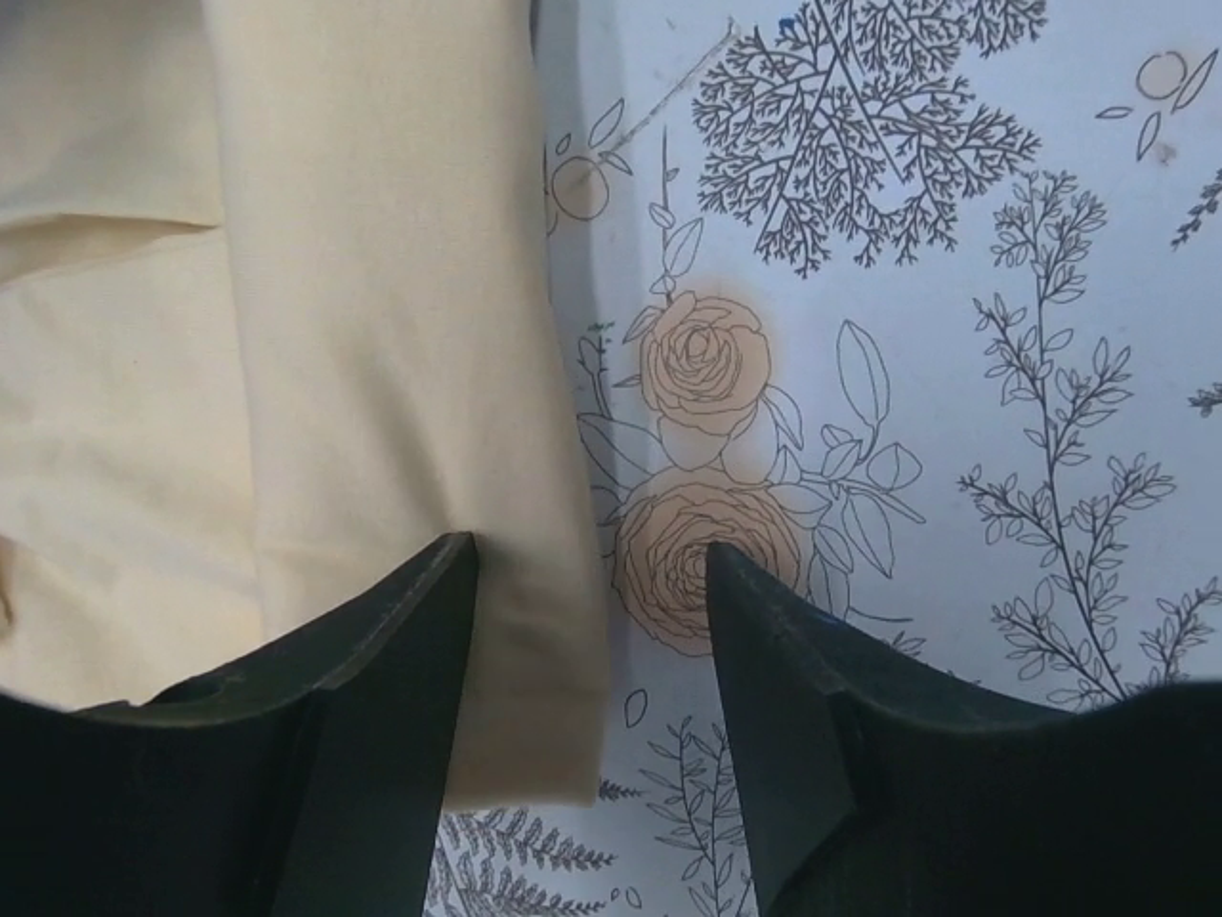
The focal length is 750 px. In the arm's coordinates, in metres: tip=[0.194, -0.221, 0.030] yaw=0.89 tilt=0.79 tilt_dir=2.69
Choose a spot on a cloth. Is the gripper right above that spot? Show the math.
Cloth: at (281, 371)
Where the gripper would land: (589, 556)
Offset right in the picture ≈ -0.057 m
Offset up in the picture ≈ 0.037 m
Picture right, in the arm's axes = (cos(yaw), sin(yaw)) = (cos(0.89), sin(0.89)) = (0.629, 0.777)
Picture up, in the arm's axes = (-sin(yaw), cos(yaw)) = (-0.777, 0.629)
Move = offset right · picture right + offset up · picture up = -0.057 · (0.629, 0.777) + 0.037 · (-0.777, 0.629) = (-0.065, -0.021) m
Goal = tip + move = (0.194, -0.221) + (-0.065, -0.021) = (0.129, -0.242) m
Distance to move = √((-0.065)² + (-0.021)²) = 0.068 m
Lined up (within 0.02 m)? 0.068 ≥ 0.02, so no
